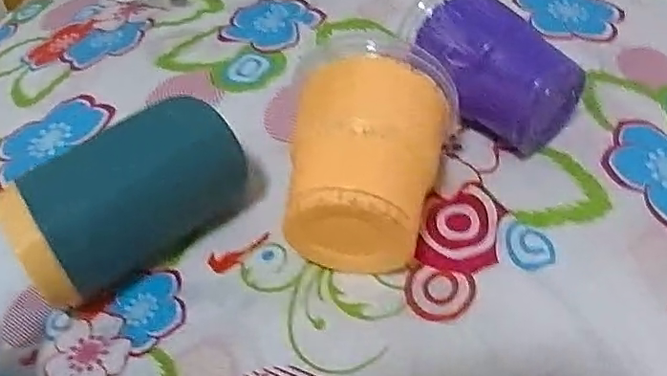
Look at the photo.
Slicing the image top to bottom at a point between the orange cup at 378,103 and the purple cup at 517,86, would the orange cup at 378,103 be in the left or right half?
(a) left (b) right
a
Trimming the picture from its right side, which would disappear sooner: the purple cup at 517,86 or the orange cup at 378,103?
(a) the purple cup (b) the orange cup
a
